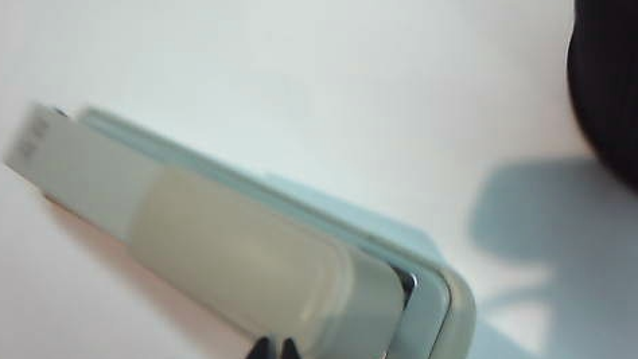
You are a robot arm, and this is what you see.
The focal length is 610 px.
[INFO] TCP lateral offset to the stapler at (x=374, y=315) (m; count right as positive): 0.017
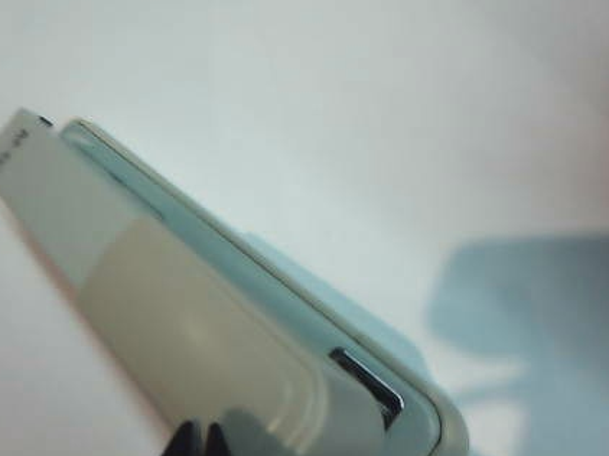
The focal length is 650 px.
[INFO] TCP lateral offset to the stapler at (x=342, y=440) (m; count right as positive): 0.023
